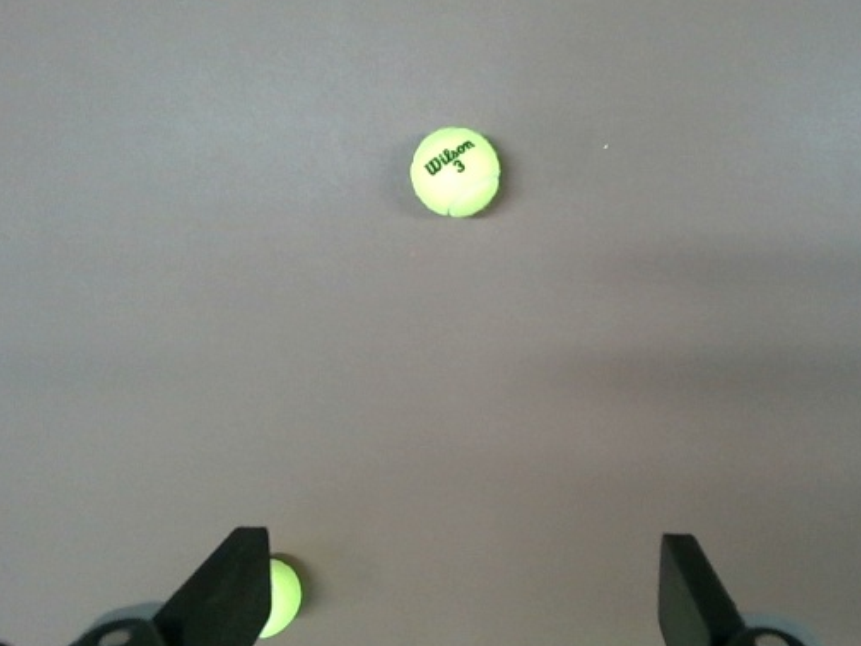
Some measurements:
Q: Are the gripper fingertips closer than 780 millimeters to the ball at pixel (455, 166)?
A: Yes.
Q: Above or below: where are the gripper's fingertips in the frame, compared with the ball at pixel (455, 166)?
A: Below.
